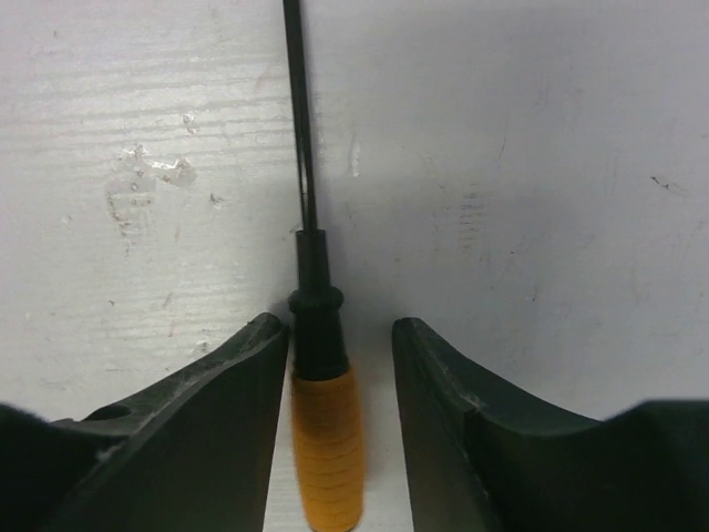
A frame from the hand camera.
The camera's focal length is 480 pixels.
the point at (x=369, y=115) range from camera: 131 millimeters
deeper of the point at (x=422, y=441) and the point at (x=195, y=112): the point at (x=195, y=112)
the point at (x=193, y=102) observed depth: 130 millimeters
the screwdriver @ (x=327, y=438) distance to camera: 145 millimeters
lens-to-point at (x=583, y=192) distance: 137 millimeters
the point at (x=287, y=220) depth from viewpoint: 140 millimeters
